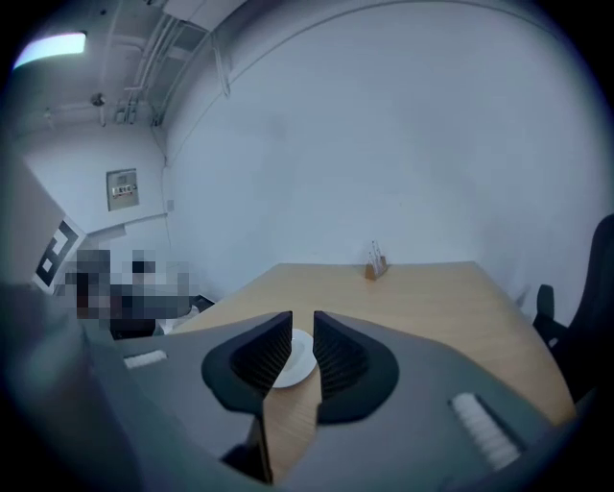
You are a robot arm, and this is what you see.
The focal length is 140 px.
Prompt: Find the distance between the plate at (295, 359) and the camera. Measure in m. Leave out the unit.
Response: 0.252

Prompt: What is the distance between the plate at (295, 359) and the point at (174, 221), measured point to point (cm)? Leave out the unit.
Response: 251.6

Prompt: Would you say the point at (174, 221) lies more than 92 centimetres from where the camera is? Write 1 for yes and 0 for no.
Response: 1

